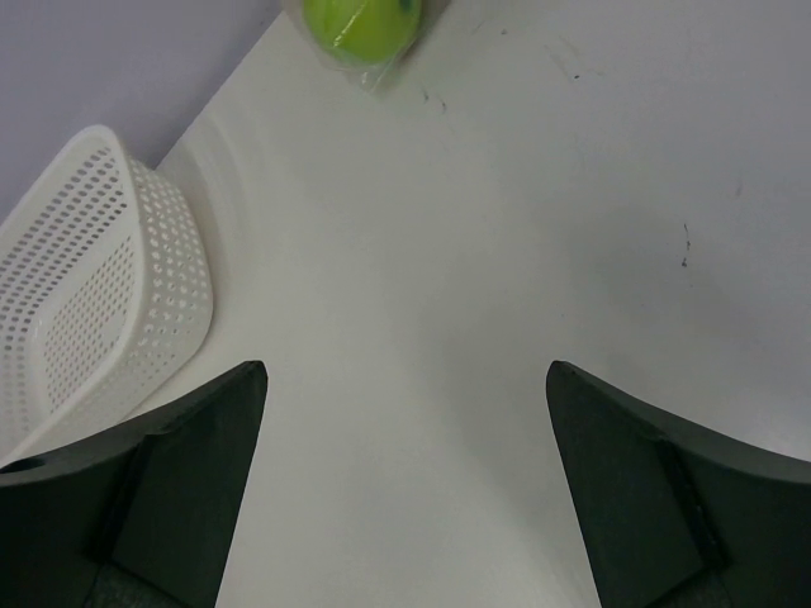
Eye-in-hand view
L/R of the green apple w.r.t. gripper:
Left
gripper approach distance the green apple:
273 mm
